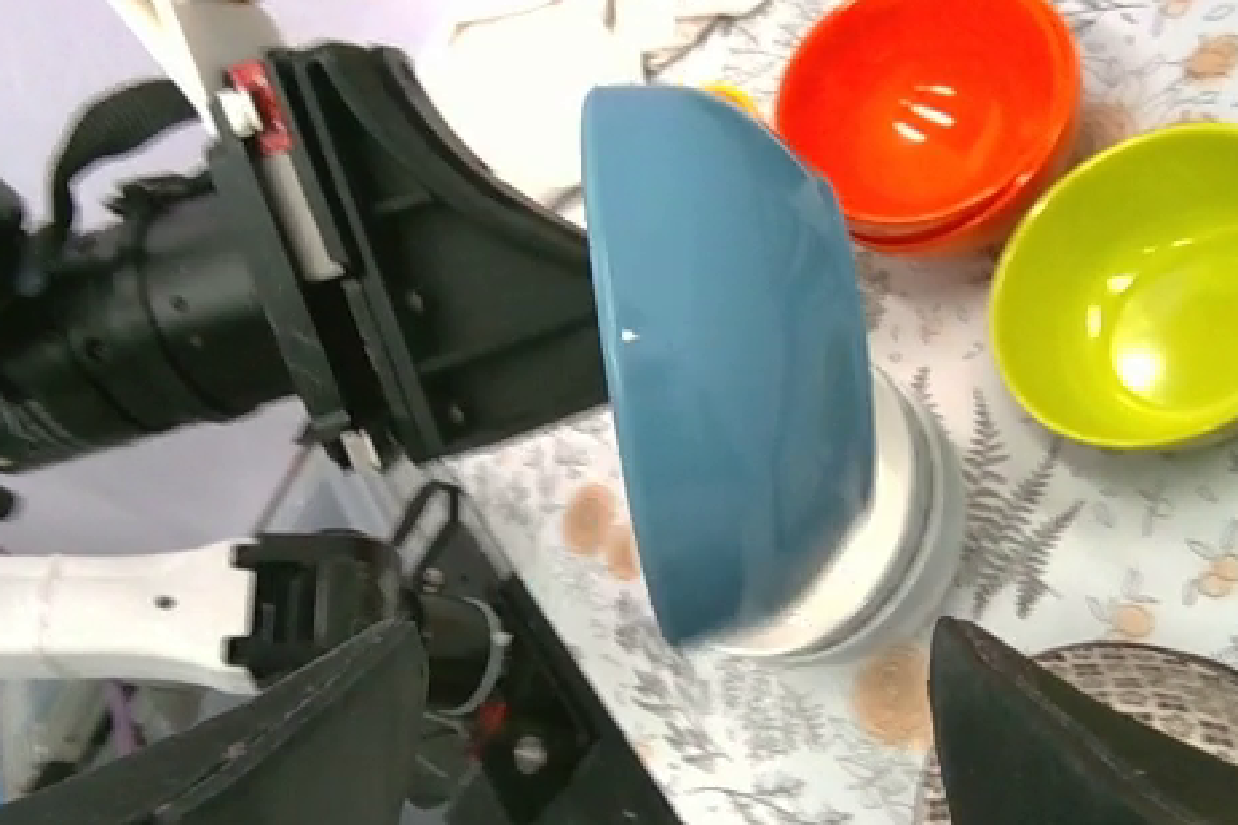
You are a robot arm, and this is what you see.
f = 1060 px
Q1. Determine the length of the blue bowl @ <732, 344>. [centimeters]
A1. around 9.4 cm

Q2. Measure the lime green bowl @ <1169, 290> to the red bowl @ <931, 89>, straight line. [centimeters]
A2. around 12.8 cm

Q3. Estimate depth: the red bowl @ <931, 89>. [centimeters]
A3. around 42.7 cm

